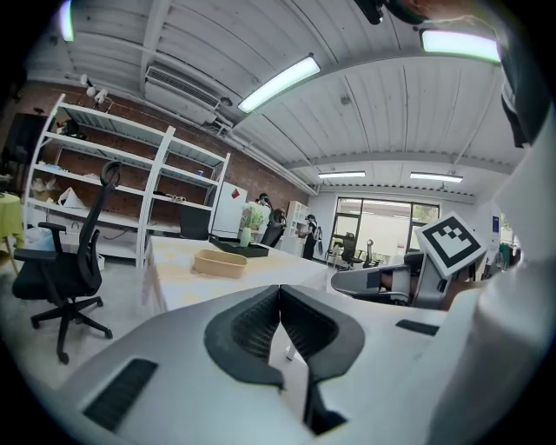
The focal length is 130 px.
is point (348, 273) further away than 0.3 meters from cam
no
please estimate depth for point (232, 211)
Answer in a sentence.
In this image, the depth of point (232, 211) is roughly 2.2 meters.
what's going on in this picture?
it's a fisheye view from a gripper in a bright workshop-like office, with a table, a black office chair, white shelves and a black and white marker.
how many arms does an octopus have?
an octopus has eight arms.
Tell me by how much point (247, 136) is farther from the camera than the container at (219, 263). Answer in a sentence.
The front-to-back separation from the container at (219, 263) back to point (247, 136) is 2.4 meters.
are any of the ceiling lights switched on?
yes, the ceiling lights are on.
